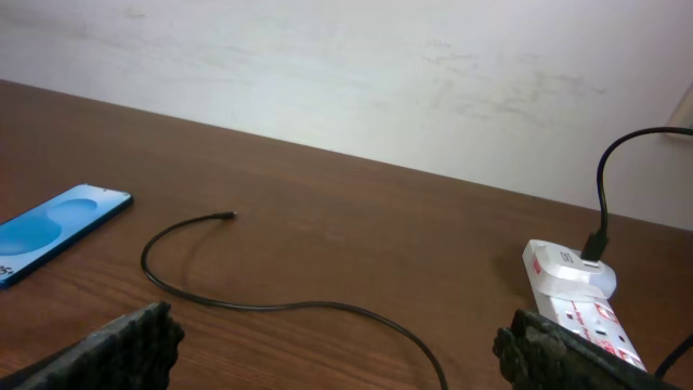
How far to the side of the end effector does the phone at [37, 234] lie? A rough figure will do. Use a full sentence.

Lining my fingers up with the phone at [37, 234] takes a sideways move of 0.30 m left.

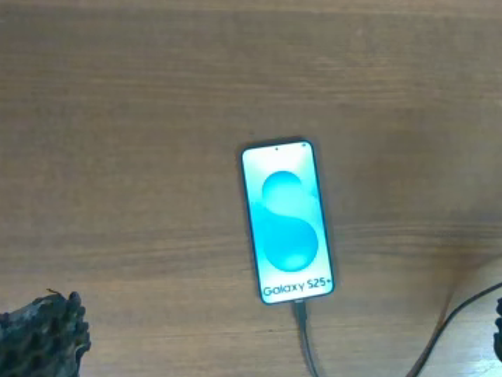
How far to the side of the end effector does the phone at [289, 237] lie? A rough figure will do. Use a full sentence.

Lining my fingers up with the phone at [289, 237] takes a sideways move of 0.01 m left.

